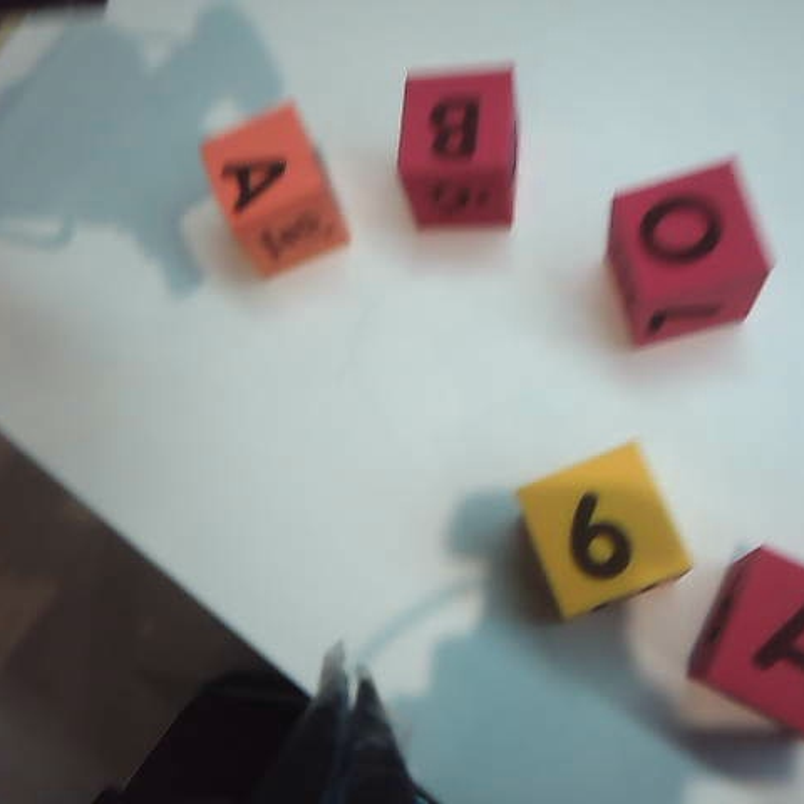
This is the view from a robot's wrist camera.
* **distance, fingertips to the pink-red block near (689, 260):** 25.6 cm.
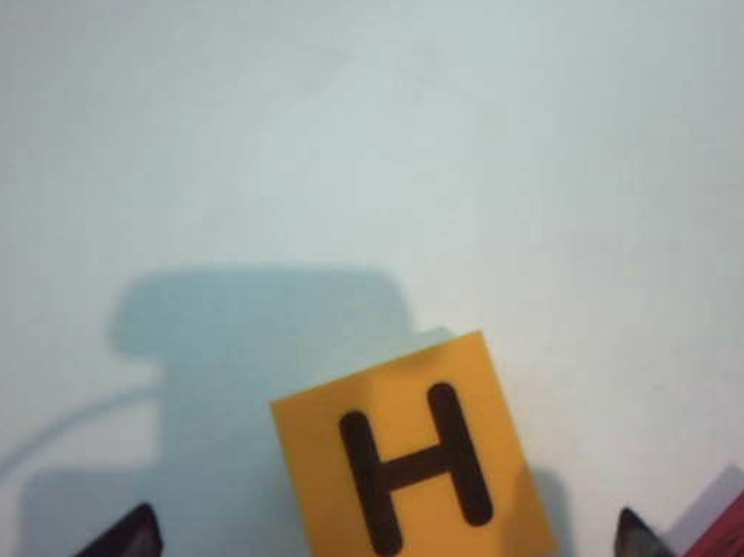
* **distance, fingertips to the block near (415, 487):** 4.8 cm.
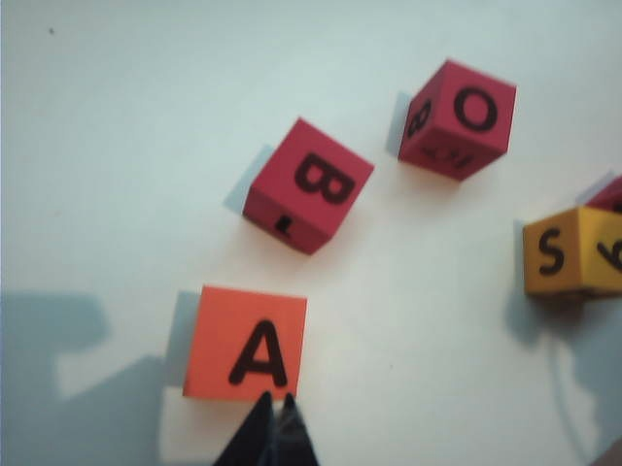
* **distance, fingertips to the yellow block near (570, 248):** 24.2 cm.
